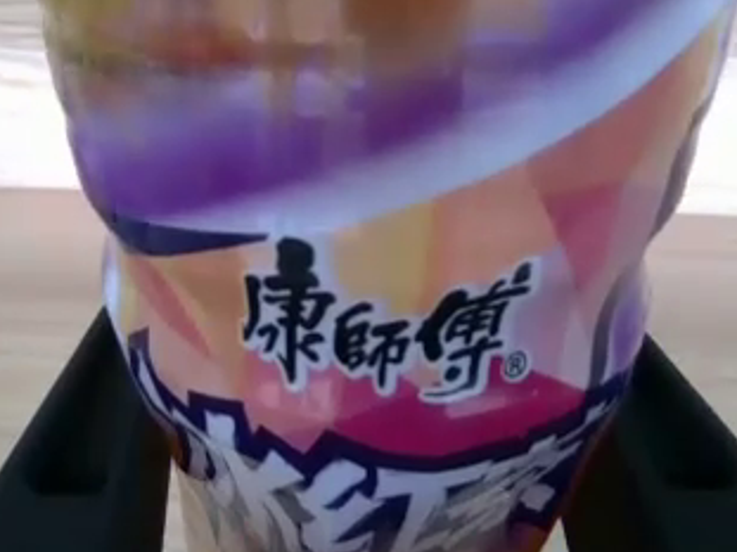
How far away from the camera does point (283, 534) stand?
0.08m

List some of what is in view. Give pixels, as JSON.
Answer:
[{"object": "purple-capped tea bottle", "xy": [385, 337]}]

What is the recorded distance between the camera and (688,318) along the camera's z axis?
366 mm

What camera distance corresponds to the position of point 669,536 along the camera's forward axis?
80 millimetres

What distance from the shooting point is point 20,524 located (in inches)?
3.06

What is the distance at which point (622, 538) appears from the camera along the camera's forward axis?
3.50 inches

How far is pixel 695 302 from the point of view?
37.8 centimetres

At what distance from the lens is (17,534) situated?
0.251 feet

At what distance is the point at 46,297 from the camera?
38.6 centimetres
